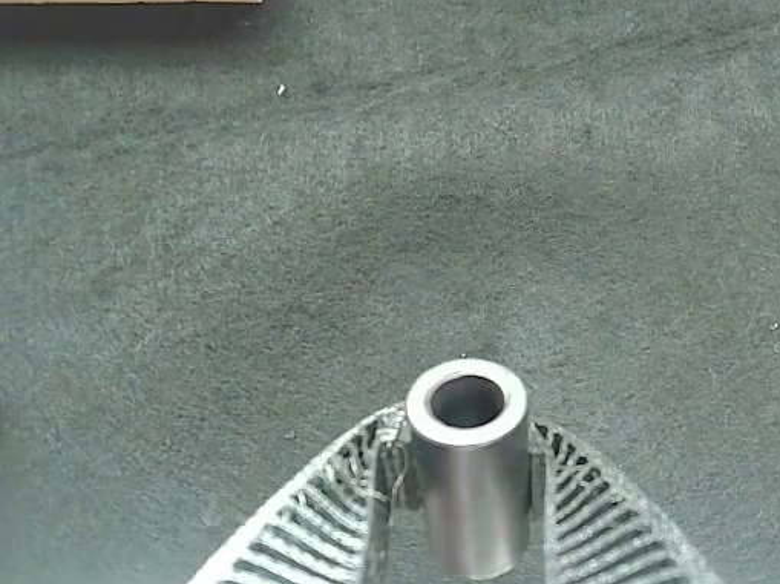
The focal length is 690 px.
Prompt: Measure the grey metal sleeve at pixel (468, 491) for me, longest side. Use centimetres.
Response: 4.2

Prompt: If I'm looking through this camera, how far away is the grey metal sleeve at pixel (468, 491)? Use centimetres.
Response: 11.7

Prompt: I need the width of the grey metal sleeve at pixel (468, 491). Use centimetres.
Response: 1.9

